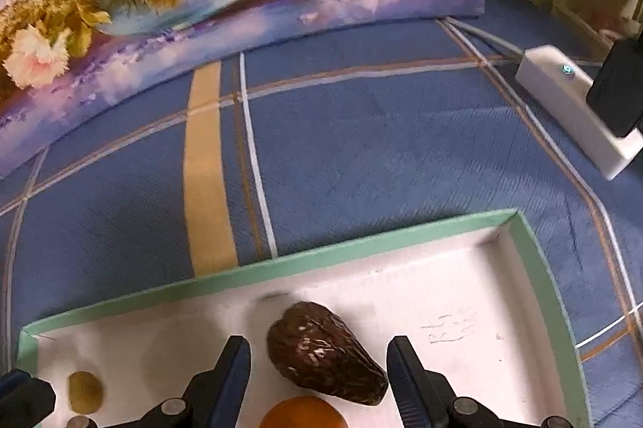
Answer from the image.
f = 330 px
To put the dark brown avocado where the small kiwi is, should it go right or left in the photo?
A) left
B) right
A

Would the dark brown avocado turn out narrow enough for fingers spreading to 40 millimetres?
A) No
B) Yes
B

